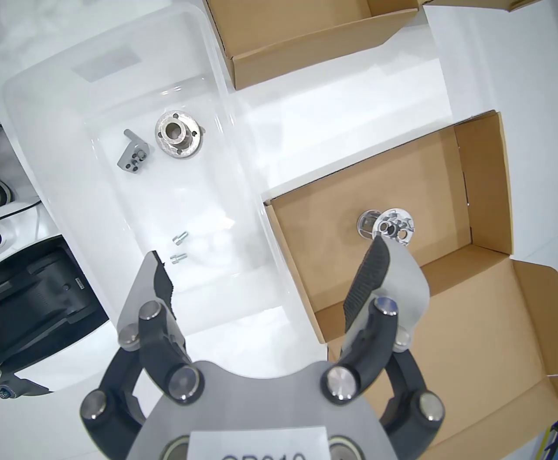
- From the camera, how far is the darker grey bracket?
(A) 260 millimetres (B) 155 millimetres
- (A) 260 millimetres
- Hey, how wide's the dull grey hub?
(A) 41 millimetres (B) 61 millimetres
- (B) 61 millimetres
- Please compute the straight-line distance between the darker grey bracket near (133, 159) and the dull grey hub near (178, 140).
(A) 33 millimetres (B) 64 millimetres
- (B) 64 millimetres
